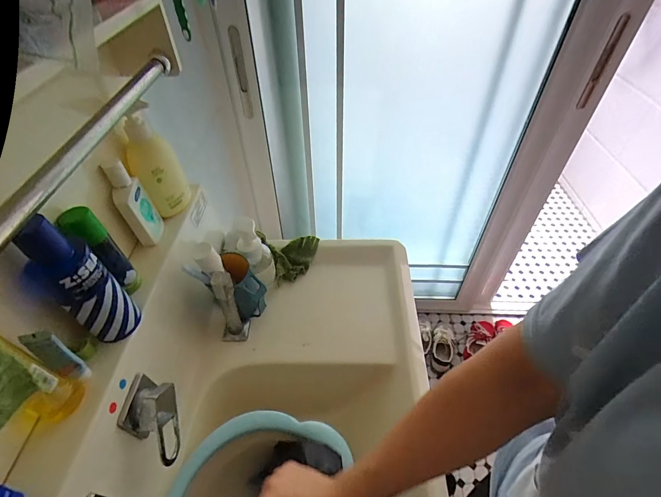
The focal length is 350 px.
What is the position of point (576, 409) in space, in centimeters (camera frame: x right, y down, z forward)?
(17.6, 11.5, 25.1)

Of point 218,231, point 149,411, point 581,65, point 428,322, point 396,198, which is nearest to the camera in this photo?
point 149,411

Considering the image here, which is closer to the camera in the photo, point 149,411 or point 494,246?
point 149,411

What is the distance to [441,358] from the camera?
1.371 m

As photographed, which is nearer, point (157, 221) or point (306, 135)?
point (157, 221)

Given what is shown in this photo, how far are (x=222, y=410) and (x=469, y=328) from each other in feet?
4.013

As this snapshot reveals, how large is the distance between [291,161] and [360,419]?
775 mm

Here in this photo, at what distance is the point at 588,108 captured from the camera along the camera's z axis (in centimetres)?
96.5

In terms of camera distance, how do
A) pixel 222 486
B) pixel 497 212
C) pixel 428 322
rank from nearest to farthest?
pixel 222 486
pixel 497 212
pixel 428 322

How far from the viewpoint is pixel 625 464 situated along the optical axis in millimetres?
202

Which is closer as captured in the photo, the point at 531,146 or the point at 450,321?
the point at 531,146

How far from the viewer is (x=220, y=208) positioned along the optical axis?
4.036 feet

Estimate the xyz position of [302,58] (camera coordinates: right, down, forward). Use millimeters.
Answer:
(-64, -434, 802)

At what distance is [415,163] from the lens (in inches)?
49.50

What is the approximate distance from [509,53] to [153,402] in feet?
3.331

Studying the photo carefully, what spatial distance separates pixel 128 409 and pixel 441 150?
4.044 feet

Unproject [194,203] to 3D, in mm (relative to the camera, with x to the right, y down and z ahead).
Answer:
(-236, -79, 609)

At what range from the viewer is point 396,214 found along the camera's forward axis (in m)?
1.385

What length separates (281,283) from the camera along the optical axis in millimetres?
661

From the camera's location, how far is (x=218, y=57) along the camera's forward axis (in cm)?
80.3

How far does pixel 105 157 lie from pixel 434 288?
4.244ft

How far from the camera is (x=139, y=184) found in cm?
50.8

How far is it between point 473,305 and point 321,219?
31.38 inches
